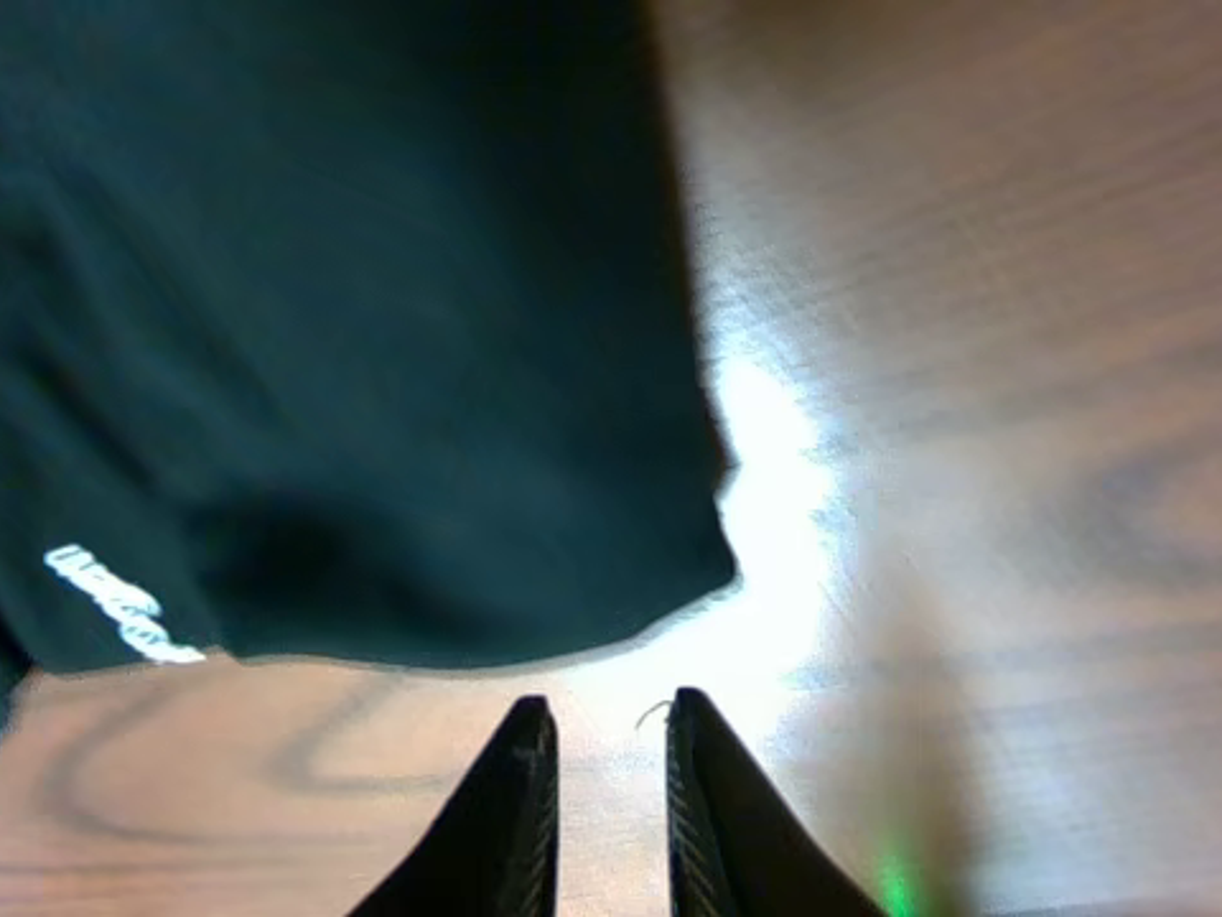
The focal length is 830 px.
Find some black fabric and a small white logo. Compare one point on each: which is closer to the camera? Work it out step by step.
Black fabric: at (248, 360), depth ≈ 15.3 cm
Small white logo: at (131, 607), depth ≈ 19.5 cm
Depths: 15.3 < 19.5
Answer: black fabric
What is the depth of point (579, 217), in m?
0.147
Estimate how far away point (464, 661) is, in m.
0.183
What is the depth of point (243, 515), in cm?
17.8
